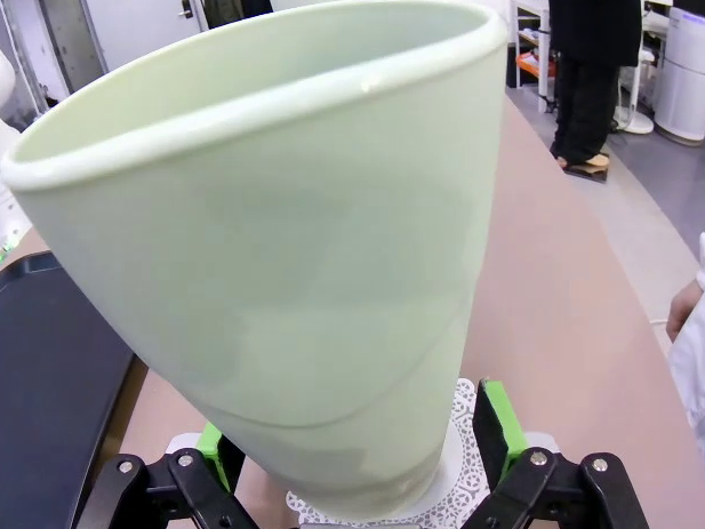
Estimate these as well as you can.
Operator: Estimate the distance that separates the point at (27, 451) and the point at (266, 510). Answer in millimetres. Answer in a sentence.
Robot: The distance of the point at (27, 451) from the point at (266, 510) is about 160 mm.
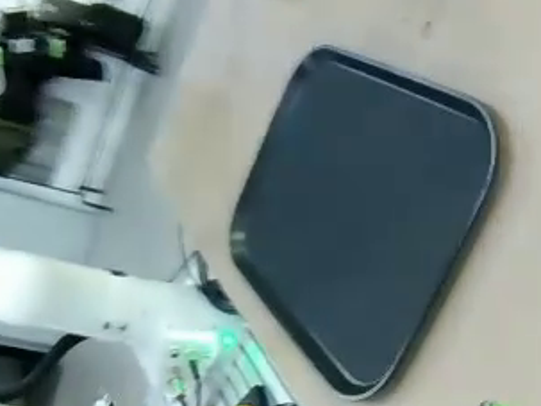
Operator: Estimate the distance that separates the point at (190, 124) and the point at (122, 278). Answer in millimetres. Answer in a sentence.
Robot: The distance of the point at (190, 124) from the point at (122, 278) is about 261 mm.
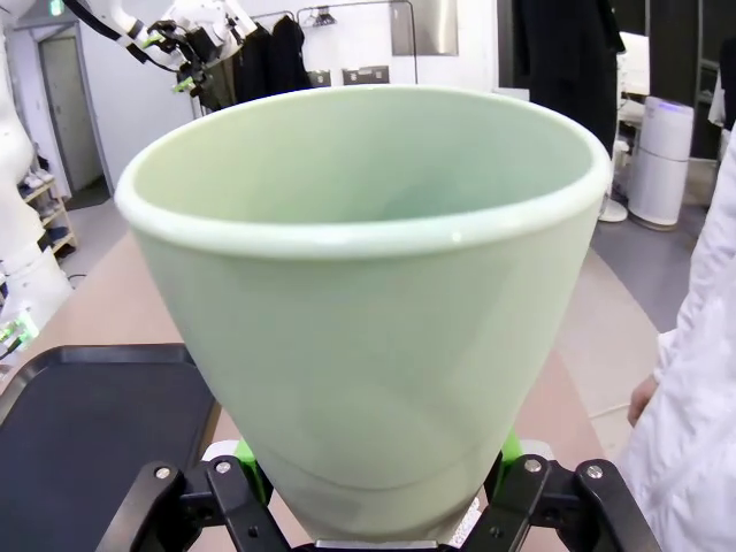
Operator: Estimate the distance that separates the point at (56, 197) and the point at (71, 254). Answer in millimetres. Answer in a sentence.
Robot: The distance of the point at (56, 197) from the point at (71, 254) is about 503 mm.
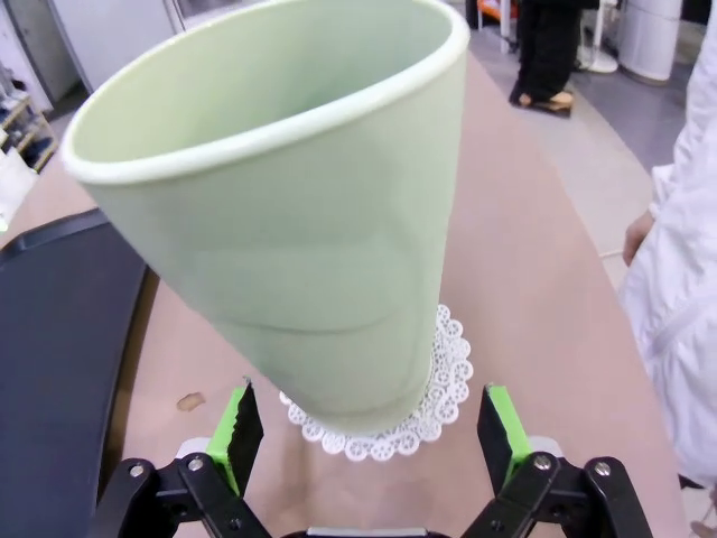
Operator: Estimate the distance that separates the point at (670, 197) and the point at (106, 418). Answer in millimetres. Answer in a sentence.
Robot: The distance of the point at (670, 197) from the point at (106, 418) is about 517 mm.
